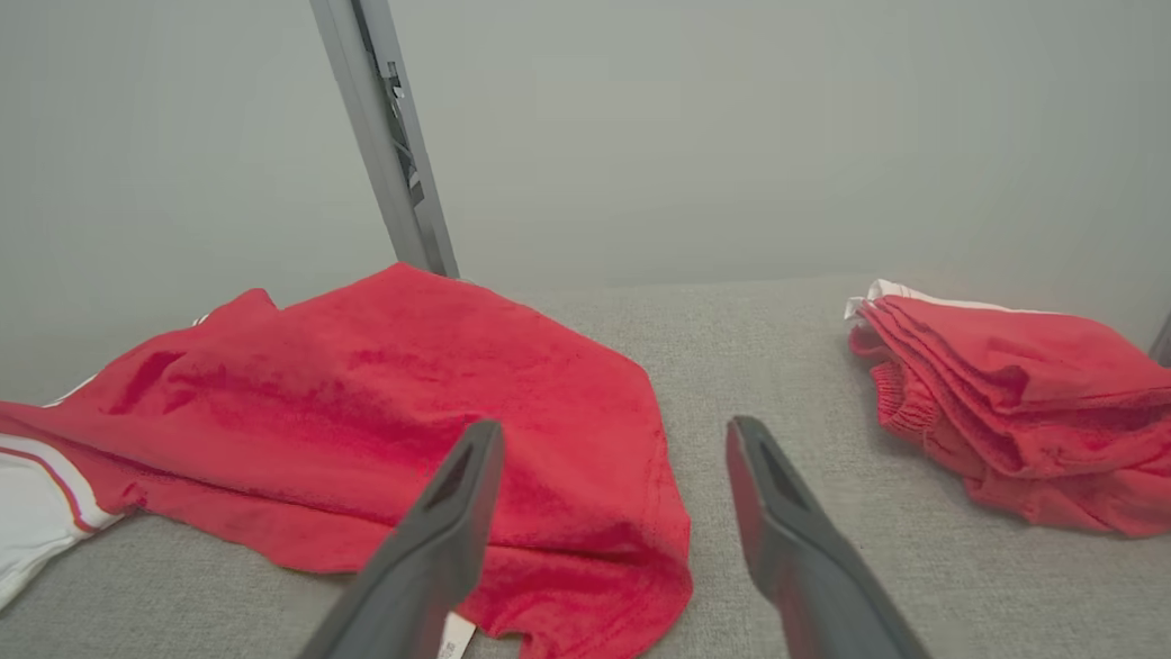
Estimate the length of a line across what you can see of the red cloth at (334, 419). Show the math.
Actual size ~ 15.0 cm
Edge pixels: (270, 559), (405, 265)
Size in the image = sqrt((405 - 270)**2 + (559 - 265)**2) = 324 px
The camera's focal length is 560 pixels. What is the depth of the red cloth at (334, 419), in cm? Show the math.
Distance from the camera = focal length * actual size / size in the image = 560 * 15.0 / 324 = 25.9 cm
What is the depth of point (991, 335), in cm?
25.8
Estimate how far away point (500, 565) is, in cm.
19.7
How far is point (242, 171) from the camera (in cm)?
65.3
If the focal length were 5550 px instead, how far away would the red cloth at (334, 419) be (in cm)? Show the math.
Distance from the camera = focal length * actual size / size in the image = 5550 * 15.0 / 324 = 256.9 cm
